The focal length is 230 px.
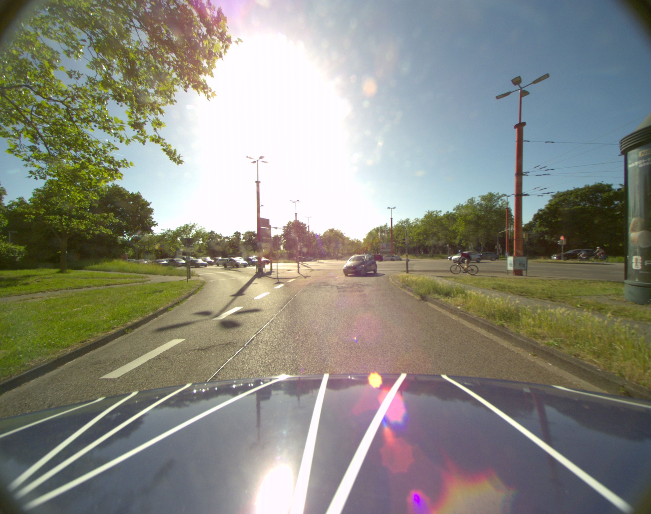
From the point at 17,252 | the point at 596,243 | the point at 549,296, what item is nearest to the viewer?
the point at 549,296

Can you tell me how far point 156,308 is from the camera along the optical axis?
7536mm

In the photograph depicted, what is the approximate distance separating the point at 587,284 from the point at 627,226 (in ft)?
23.7

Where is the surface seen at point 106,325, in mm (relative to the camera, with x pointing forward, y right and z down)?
(5439, -5243, 1577)

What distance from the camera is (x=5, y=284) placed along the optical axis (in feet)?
40.9

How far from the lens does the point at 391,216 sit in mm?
54448

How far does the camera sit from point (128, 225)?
37.2 metres

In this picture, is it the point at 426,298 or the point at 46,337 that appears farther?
the point at 426,298

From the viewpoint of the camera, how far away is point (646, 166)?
560 cm

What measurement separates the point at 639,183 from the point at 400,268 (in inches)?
798

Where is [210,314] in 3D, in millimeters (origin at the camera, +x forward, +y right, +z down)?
(7194, -3656, 1721)

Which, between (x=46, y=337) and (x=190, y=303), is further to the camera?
(x=190, y=303)

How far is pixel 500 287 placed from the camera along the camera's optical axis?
968cm

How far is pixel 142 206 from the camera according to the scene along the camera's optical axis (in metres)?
35.6

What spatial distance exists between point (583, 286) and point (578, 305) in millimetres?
6611

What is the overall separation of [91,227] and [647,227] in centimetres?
3071

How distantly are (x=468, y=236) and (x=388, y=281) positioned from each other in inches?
2386

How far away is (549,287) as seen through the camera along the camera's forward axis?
9.85 metres

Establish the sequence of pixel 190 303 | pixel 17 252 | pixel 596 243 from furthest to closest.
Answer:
pixel 596 243, pixel 17 252, pixel 190 303

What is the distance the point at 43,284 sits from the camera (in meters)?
13.2

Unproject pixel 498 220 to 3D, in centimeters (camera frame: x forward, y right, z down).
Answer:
(5850, 4395, -987)

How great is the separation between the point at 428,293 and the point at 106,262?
31179 millimetres

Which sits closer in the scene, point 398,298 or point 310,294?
point 398,298
